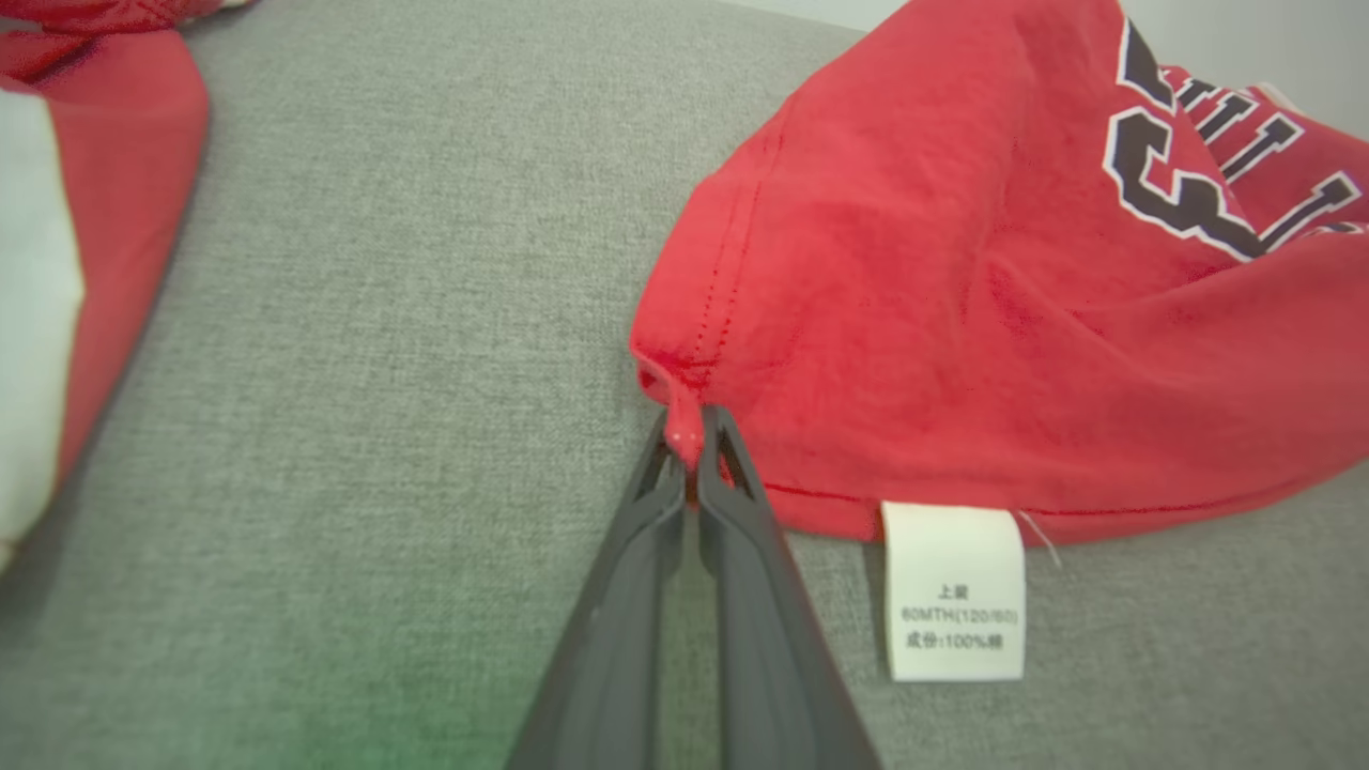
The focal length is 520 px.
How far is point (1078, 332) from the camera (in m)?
0.123
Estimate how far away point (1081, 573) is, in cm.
9.6
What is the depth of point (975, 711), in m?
0.081
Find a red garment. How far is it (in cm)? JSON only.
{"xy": [1000, 313], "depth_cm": 12.8}
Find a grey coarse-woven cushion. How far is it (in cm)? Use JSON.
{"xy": [292, 581], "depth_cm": 7.8}
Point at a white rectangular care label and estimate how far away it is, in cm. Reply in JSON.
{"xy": [957, 563], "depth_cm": 9.0}
